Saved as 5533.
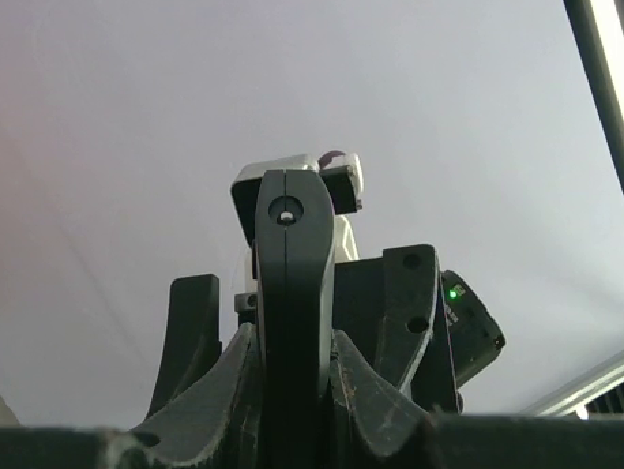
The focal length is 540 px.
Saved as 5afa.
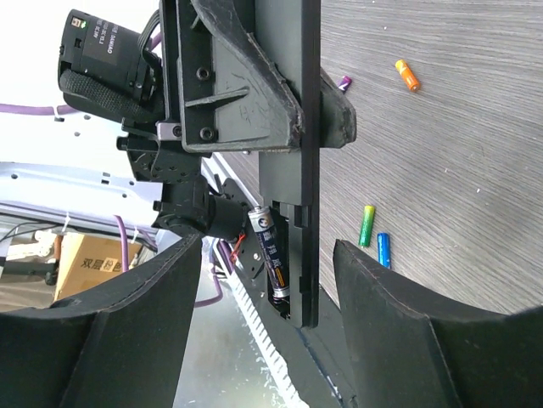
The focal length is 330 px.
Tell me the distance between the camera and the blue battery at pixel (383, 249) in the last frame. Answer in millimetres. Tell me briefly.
Looks like 318 mm.
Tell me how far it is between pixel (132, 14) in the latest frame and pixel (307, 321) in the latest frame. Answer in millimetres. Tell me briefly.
Close to 634 mm.
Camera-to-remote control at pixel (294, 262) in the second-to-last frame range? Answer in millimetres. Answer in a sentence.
The camera is 88 mm from the remote control at pixel (294, 262) in the second-to-last frame.
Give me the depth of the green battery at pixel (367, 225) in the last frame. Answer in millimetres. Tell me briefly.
Looks like 340 mm.
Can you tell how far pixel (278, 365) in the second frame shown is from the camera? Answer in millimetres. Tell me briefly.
Estimated at 395 mm.
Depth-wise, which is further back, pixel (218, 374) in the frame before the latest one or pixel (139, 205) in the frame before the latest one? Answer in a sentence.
That would be pixel (139, 205) in the frame before the latest one.
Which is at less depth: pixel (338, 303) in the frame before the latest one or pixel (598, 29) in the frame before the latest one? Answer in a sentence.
Pixel (338, 303) in the frame before the latest one is closer to the camera.
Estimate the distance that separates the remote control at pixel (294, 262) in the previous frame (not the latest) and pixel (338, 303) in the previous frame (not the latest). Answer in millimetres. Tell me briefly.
Around 152 mm.
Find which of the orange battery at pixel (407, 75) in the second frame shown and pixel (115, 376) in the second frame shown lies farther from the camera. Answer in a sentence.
My answer is the orange battery at pixel (407, 75) in the second frame shown.
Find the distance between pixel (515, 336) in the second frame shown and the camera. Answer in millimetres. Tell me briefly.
43 mm from the camera.
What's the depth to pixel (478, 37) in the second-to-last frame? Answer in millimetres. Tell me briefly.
Roughly 753 mm from the viewpoint.
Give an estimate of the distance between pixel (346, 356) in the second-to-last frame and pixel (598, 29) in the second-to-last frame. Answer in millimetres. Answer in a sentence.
It's about 2221 mm.
